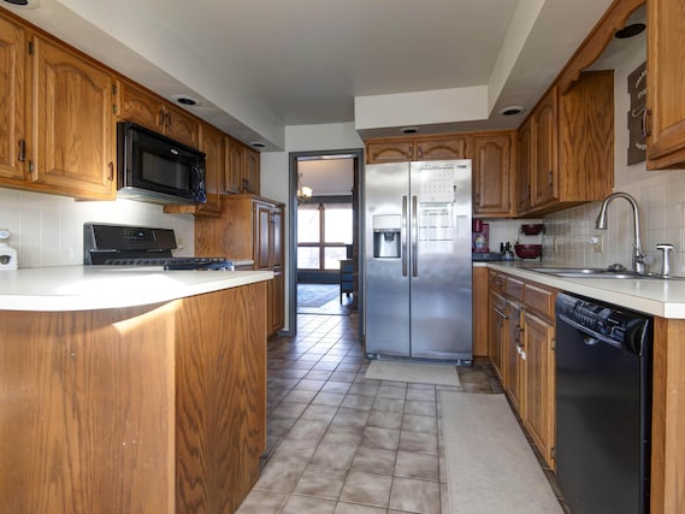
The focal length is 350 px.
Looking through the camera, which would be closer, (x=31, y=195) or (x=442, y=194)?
(x=31, y=195)

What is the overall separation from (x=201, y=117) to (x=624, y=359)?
325 cm

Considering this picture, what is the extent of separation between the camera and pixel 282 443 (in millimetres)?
1899

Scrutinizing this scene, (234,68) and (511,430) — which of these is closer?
(511,430)

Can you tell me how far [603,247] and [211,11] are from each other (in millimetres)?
2837

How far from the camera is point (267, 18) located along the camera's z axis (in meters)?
2.24

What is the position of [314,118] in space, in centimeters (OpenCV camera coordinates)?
(-30, -154, 393)

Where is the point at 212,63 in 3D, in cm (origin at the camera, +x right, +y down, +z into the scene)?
(-100, -150, 277)

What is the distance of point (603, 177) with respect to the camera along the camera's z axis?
7.31 ft

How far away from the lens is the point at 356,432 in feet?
6.59

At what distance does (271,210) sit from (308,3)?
2.15 m

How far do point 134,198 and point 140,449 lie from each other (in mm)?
2119

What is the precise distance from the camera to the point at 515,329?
6.99ft

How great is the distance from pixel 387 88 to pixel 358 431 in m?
2.76

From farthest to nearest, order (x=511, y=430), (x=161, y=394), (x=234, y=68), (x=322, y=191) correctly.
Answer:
(x=322, y=191), (x=234, y=68), (x=511, y=430), (x=161, y=394)

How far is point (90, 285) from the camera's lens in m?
1.06

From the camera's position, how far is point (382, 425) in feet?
6.87

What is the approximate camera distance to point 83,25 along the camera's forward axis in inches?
70.5

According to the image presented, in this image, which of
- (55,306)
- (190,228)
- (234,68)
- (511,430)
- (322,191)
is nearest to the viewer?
(55,306)

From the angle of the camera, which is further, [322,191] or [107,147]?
[322,191]

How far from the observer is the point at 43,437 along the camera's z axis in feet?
3.60

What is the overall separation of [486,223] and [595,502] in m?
2.87

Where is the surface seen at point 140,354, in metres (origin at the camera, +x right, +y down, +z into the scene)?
(-0.60, 0.29, 1.08)
